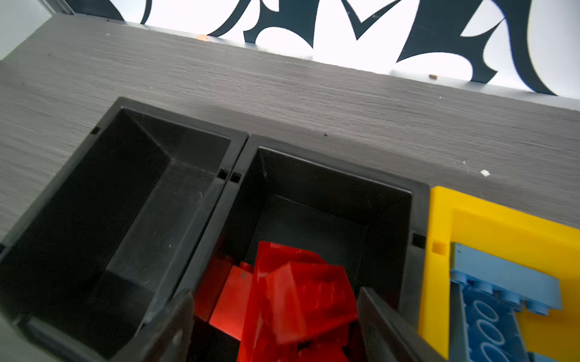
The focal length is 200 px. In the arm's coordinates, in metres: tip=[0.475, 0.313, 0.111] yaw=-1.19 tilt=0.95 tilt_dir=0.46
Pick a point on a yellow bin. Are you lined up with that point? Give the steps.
Yellow bin: at (501, 226)
Spot straight below the gripper: (277, 297)
Gap right in the picture ~ 0.132 m
Gap up in the picture ~ 0.033 m
Picture right, in the arm's axes = (cos(yaw), sin(yaw)) = (cos(-1.19), sin(-1.19)) = (0.372, -0.928)
Picture up, in the arm's axes = (-sin(yaw), cos(yaw)) = (0.928, 0.372)
Move = gap right * picture right + gap up * picture up = 0.132 * (0.372, -0.928) + 0.033 * (0.928, 0.372) = (0.080, -0.110) m
Goal = tip + move = (0.475, 0.313) + (0.080, -0.110) = (0.555, 0.203) m
Distance to move = sqrt(0.080**2 + (-0.110)**2) = 0.136 m
Lined up (within 0.02 m)? 0.136 >= 0.02, so no
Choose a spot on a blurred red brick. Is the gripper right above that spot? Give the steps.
Blurred red brick: at (313, 282)
Spot straight below the gripper: (277, 297)
Gap right in the picture ~ 0.020 m
Gap up in the picture ~ 0.007 m
Picture right, in the arm's axes = (cos(yaw), sin(yaw)) = (cos(-1.19), sin(-1.19)) = (0.372, -0.928)
Picture up, in the arm's axes = (-sin(yaw), cos(yaw)) = (0.928, 0.372)
Move = gap right * picture right + gap up * picture up = 0.020 * (0.372, -0.928) + 0.007 * (0.928, 0.372) = (0.014, -0.016) m
Goal = tip + move = (0.475, 0.313) + (0.014, -0.016) = (0.489, 0.297) m
Distance to move = sqrt(0.014**2 + (-0.016)**2) = 0.021 m
Lined up (within 0.02 m)? 0.021 >= 0.02, so no
